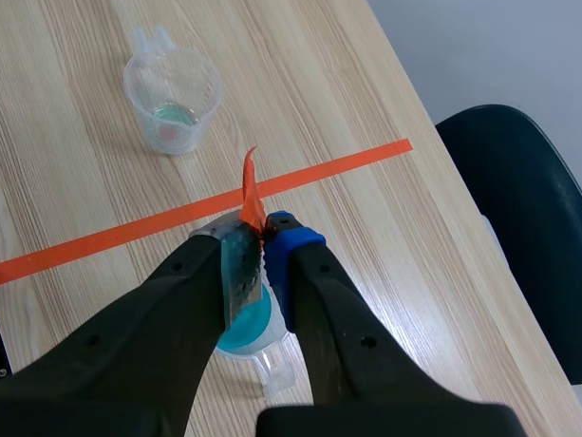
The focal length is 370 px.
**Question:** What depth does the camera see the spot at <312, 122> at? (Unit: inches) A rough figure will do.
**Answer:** 20 inches

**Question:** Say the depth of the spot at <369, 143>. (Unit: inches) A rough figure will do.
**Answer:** 21 inches

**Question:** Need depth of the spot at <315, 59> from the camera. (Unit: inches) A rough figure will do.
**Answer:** 21 inches

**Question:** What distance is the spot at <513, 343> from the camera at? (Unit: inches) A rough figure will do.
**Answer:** 20 inches

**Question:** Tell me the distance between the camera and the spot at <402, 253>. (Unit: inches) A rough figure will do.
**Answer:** 20 inches

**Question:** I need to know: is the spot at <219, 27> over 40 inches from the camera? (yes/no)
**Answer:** no

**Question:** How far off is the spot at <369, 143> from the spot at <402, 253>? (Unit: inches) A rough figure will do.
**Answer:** 6 inches

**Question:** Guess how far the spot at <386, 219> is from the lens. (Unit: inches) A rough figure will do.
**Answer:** 20 inches

